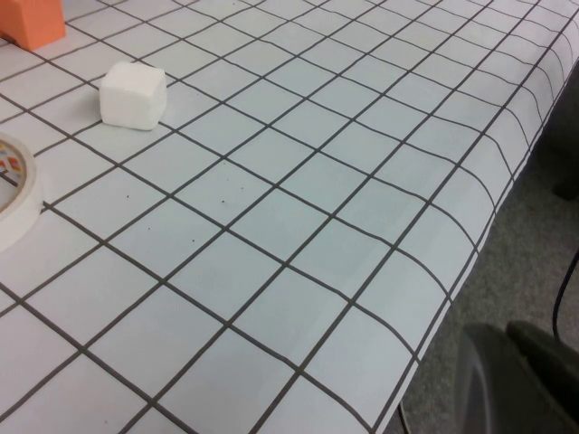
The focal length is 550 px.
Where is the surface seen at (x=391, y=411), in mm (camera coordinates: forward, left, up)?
(245, -44, -84)

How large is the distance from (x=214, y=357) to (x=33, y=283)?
3.76 inches

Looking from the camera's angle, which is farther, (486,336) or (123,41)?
(123,41)

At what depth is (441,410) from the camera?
3.114ft

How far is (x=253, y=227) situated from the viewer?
31.1 cm

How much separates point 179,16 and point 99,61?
0.11 meters

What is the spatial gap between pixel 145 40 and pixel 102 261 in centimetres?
25.1

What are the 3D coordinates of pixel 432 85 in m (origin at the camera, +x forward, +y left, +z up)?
(0.462, -0.118, 0.114)

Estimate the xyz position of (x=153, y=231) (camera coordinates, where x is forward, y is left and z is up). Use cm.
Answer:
(29.9, 7.5, -0.5)

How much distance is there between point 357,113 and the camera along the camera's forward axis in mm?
416

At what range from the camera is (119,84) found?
0.35 m

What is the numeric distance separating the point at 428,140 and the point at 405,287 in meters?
0.15

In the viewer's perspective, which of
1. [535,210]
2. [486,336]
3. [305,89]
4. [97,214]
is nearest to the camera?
[486,336]

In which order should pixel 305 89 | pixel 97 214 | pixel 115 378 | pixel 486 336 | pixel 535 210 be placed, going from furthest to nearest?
1. pixel 535 210
2. pixel 305 89
3. pixel 97 214
4. pixel 115 378
5. pixel 486 336

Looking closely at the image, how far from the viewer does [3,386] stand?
22.4 centimetres

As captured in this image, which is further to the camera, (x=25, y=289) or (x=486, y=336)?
(x=25, y=289)

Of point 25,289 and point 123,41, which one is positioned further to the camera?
point 123,41

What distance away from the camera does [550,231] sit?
4.429ft

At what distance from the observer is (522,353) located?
98mm

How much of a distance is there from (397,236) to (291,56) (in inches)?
8.76

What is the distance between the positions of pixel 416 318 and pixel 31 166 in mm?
217

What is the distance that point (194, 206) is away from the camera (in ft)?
1.04

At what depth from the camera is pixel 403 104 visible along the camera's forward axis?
43.4cm
